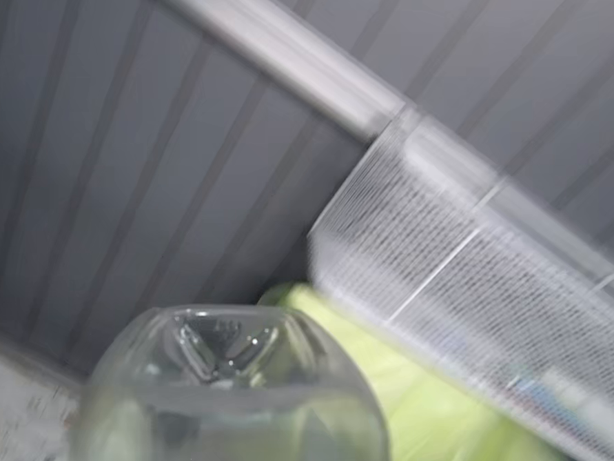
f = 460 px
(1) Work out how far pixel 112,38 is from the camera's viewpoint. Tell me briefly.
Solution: The distance between the lens and pixel 112,38 is 15.9 inches.
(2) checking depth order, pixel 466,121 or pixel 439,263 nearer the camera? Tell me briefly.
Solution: Between pixel 466,121 and pixel 439,263, the one that comes first in depth is pixel 439,263.
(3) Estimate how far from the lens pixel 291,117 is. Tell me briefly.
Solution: From where the picture was taken, pixel 291,117 is about 17.3 inches away.
